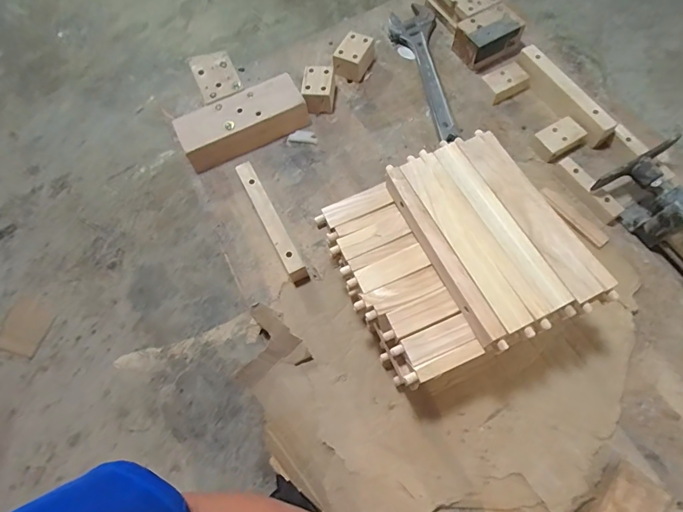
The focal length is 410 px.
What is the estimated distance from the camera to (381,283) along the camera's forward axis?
52.0 cm

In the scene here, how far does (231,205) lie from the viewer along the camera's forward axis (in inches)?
28.23

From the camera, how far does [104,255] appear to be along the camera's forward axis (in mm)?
1576

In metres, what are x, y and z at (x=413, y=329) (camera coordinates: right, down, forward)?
(0.088, 0.090, 0.495)

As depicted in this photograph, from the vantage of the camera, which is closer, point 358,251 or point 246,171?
point 358,251

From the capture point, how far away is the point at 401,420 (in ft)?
1.834

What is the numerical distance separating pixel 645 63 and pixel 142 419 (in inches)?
96.82

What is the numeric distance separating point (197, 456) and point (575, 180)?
4.236ft

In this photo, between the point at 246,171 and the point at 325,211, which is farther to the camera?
the point at 246,171

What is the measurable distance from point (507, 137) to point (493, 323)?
0.424 meters

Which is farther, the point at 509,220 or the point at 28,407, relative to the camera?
the point at 28,407

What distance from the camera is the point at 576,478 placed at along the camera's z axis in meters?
0.517

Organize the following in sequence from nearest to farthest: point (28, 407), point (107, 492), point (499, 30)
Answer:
point (107, 492) < point (499, 30) < point (28, 407)

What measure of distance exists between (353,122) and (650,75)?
1714 millimetres

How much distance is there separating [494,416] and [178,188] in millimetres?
1533

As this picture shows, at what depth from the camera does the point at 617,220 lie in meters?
0.660

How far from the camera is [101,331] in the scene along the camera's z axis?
1.452 meters

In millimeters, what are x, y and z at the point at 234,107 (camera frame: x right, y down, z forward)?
(-191, -264, 724)

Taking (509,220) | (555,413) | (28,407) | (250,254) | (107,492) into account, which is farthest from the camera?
(28,407)

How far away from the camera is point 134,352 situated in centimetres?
143.7

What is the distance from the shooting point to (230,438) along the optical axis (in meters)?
1.313

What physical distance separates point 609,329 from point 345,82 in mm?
629

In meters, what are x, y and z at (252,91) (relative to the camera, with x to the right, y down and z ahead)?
(-0.163, -0.300, 0.739)
